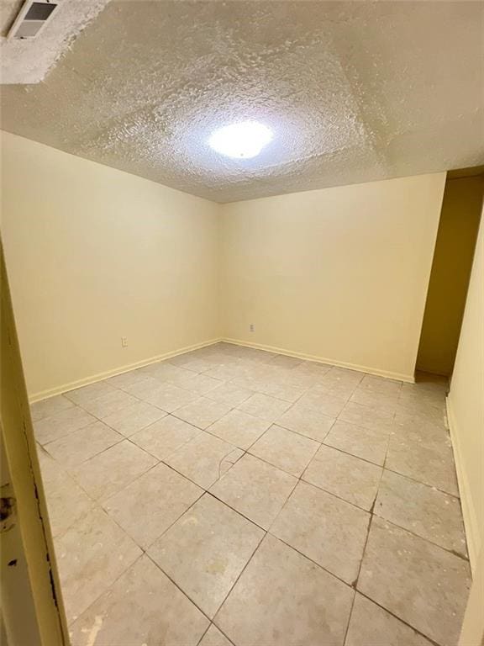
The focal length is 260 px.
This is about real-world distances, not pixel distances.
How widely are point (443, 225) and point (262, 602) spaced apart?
3.75 metres

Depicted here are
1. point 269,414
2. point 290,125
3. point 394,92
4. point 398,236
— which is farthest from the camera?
point 398,236

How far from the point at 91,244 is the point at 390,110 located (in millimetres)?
2738

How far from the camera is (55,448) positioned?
182 centimetres

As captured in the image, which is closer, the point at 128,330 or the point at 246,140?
the point at 246,140

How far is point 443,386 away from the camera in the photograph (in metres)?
2.91

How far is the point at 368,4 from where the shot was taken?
101 centimetres

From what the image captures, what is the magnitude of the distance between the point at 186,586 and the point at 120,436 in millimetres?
1160

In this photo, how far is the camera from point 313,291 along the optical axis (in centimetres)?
349

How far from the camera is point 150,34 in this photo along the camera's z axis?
1161 millimetres

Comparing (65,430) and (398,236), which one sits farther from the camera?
(398,236)

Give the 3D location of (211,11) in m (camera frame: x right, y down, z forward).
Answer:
(-0.12, -1.25, 1.05)

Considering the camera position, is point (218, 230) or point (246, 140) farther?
point (218, 230)

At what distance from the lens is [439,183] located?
2611mm

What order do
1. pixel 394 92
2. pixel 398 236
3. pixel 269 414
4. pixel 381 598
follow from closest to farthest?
1. pixel 381 598
2. pixel 394 92
3. pixel 269 414
4. pixel 398 236

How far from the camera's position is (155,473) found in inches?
63.7

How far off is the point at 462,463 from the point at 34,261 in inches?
141

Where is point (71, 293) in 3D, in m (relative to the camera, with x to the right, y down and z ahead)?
(-1.70, -0.29, 2.60)

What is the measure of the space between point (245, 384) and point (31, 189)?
2663mm

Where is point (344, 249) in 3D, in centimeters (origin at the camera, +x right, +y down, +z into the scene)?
(124, -90, 319)

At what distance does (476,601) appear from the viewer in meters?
0.64

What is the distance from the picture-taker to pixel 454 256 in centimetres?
302

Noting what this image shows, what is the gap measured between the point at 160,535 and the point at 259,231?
3.55m
